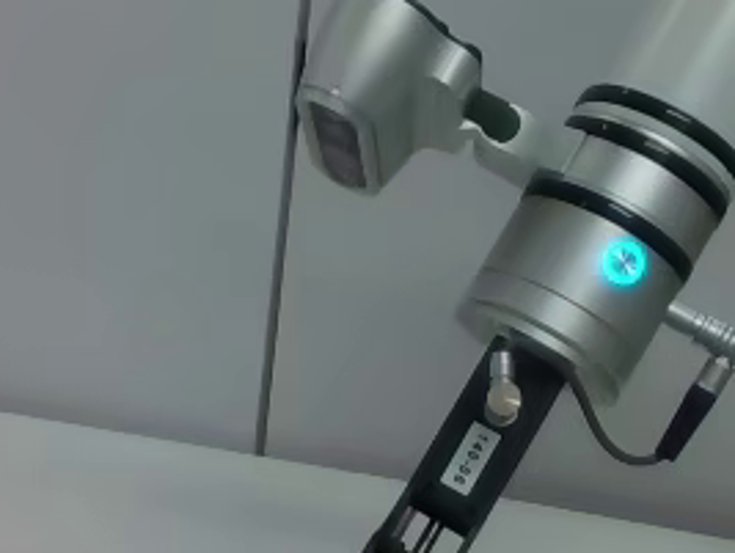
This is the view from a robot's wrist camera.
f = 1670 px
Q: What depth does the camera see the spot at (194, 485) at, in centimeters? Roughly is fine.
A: 77 cm
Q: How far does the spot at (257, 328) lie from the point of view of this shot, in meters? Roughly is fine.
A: 0.82 m
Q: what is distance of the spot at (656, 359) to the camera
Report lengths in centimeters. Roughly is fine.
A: 79 cm
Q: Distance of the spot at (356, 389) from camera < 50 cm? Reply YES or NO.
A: NO
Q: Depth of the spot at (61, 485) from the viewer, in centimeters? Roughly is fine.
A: 76 cm
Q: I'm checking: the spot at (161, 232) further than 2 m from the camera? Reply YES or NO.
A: NO
